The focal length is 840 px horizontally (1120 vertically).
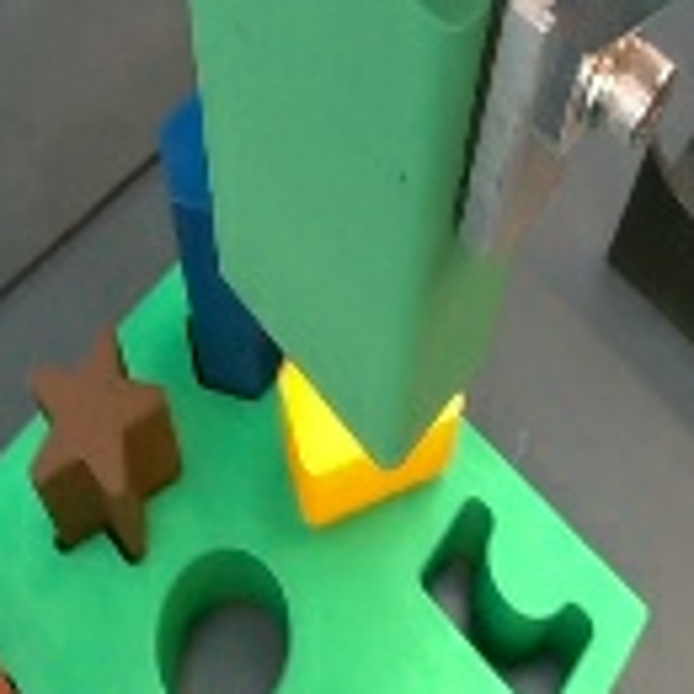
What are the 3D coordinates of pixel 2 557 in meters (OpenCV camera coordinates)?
(-0.141, 0.064, 0.343)

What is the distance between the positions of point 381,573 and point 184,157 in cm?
14.8

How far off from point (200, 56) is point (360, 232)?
0.151 ft

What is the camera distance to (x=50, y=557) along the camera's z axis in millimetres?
343

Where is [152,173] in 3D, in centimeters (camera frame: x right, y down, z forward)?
(-11.4, -7.6, 48.1)

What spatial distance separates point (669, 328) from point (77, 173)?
32.7 centimetres

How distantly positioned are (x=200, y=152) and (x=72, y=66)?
0.613 ft

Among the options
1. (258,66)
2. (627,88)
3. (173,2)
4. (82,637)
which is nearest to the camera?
(627,88)

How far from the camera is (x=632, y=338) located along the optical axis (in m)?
0.449

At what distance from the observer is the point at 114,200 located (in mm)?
472

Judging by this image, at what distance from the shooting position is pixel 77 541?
13.52 inches

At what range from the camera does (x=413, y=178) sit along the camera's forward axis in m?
0.130

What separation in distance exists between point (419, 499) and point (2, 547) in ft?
0.567

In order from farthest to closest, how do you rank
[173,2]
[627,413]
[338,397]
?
1. [173,2]
2. [627,413]
3. [338,397]

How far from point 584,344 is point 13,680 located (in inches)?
11.68

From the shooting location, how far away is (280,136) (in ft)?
0.516

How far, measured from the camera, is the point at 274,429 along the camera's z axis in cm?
36.7

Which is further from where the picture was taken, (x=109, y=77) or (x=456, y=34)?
(x=109, y=77)

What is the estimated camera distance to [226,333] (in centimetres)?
33.9

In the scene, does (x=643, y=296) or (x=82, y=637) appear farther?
(x=643, y=296)

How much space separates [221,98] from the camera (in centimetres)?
16.9

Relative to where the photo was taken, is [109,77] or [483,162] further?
[109,77]

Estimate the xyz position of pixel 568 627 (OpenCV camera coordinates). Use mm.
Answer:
(92, 86, 362)
